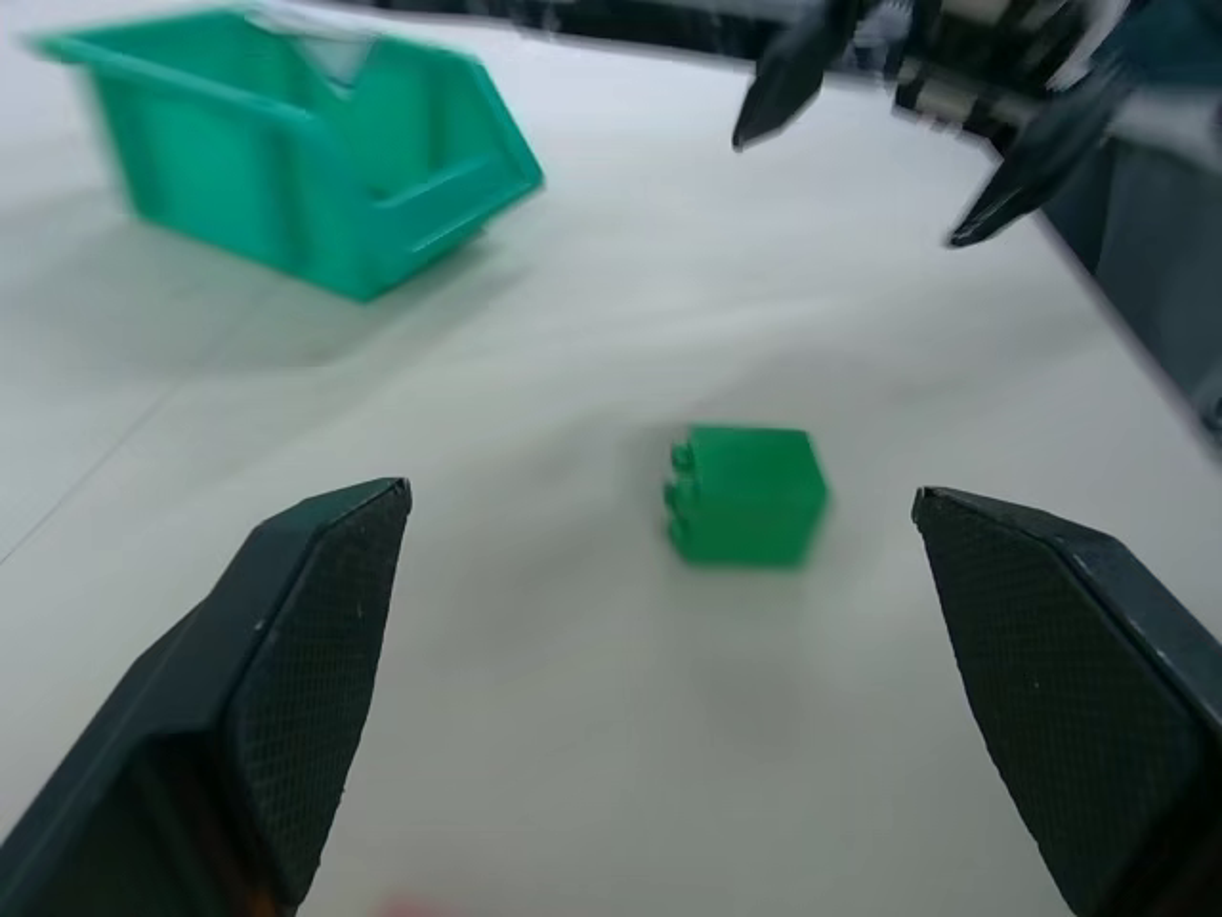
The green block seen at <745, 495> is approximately 0.047 metres in width.
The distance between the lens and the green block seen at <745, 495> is 0.205 metres.
